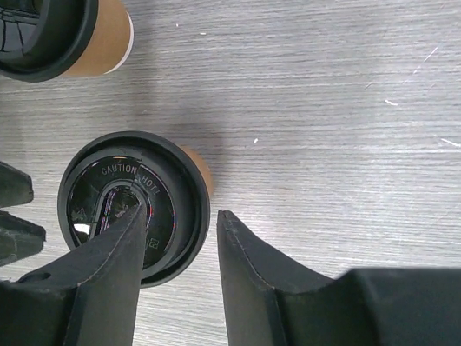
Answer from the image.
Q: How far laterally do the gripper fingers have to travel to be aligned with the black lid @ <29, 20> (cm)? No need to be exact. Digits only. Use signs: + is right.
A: -8
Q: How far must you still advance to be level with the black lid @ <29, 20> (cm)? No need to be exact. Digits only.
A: 10
